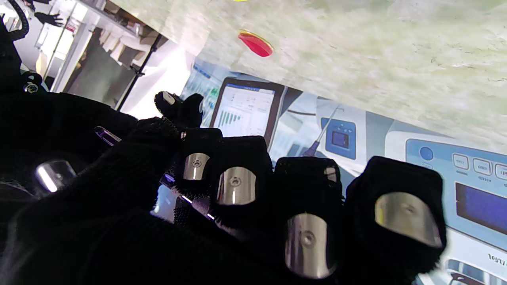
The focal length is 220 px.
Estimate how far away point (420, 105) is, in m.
0.38
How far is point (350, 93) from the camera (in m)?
0.50
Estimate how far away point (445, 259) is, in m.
0.42
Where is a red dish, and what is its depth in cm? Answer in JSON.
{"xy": [255, 43], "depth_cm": 45.7}
